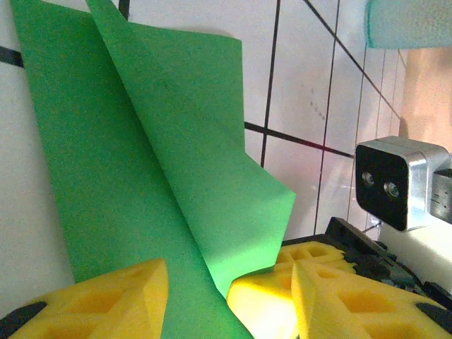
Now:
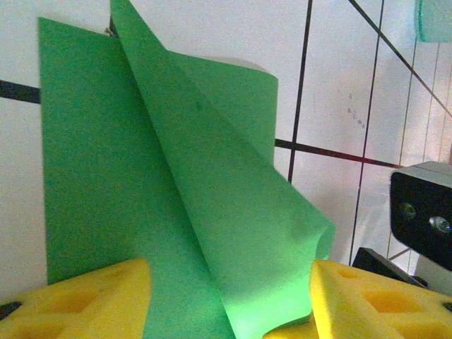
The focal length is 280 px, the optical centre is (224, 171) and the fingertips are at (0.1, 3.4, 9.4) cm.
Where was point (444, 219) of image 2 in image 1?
[394, 185]
